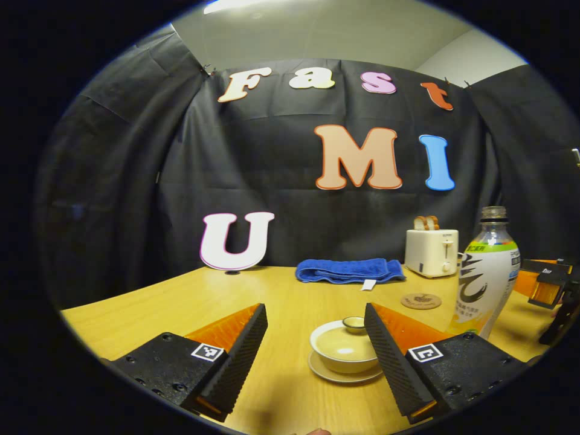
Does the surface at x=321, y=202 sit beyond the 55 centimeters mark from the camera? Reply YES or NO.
YES
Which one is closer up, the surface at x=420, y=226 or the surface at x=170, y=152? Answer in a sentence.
The surface at x=420, y=226 is in front.
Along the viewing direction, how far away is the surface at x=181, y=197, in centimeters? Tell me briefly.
Around 75.3 centimeters.
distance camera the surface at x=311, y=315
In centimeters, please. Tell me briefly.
Close to 30.4 centimeters.
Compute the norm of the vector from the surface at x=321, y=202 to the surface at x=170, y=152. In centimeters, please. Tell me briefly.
About 74.7 centimeters apart.
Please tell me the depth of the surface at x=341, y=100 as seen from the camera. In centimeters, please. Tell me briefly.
Depth: 75.9 centimeters.
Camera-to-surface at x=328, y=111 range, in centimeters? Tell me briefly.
Estimated at 76.9 centimeters.
